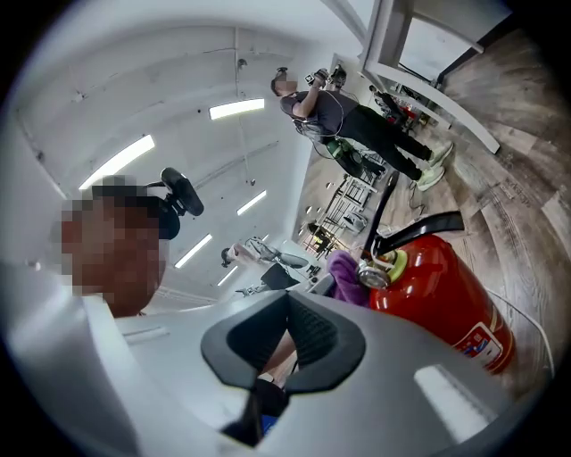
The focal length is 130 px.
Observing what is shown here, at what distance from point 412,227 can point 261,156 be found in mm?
4360

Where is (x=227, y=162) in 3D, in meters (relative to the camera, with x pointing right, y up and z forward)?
(-1.512, 1.570, 2.982)

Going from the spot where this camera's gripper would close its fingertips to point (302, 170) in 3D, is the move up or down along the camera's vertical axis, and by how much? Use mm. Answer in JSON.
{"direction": "up", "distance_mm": 1823}

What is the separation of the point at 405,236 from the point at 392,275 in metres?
0.043

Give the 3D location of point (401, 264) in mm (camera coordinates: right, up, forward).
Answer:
(116, -41, 114)

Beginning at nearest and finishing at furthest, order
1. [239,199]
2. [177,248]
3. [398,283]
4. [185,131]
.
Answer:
[398,283], [185,131], [177,248], [239,199]

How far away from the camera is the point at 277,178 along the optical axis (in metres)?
4.905

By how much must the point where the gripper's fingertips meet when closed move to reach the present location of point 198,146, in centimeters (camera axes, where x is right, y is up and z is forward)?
(-179.3, 161.7, 204.8)

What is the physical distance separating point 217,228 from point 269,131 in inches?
136.49

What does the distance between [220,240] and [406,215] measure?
5.196m

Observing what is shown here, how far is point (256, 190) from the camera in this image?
4.641 metres

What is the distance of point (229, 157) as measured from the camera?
2944 millimetres

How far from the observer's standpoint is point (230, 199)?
4012mm

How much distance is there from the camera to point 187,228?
10.490ft

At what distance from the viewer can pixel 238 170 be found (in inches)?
141.00

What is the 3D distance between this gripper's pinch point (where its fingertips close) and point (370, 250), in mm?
103

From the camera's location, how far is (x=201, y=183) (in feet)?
8.561

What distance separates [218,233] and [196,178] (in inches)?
89.12

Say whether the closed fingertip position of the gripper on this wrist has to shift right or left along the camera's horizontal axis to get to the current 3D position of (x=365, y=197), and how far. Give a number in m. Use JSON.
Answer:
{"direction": "right", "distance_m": 2.343}

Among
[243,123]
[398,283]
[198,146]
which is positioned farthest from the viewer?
[243,123]

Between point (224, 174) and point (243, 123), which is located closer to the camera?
point (243, 123)

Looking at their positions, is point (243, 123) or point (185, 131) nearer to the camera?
point (185, 131)

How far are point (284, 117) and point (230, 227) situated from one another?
402.8 cm

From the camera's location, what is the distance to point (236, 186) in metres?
3.930

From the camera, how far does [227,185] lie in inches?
141.36

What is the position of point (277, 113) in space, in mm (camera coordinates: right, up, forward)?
(-339, 3091, 3094)

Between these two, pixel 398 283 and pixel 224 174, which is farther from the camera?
pixel 224 174
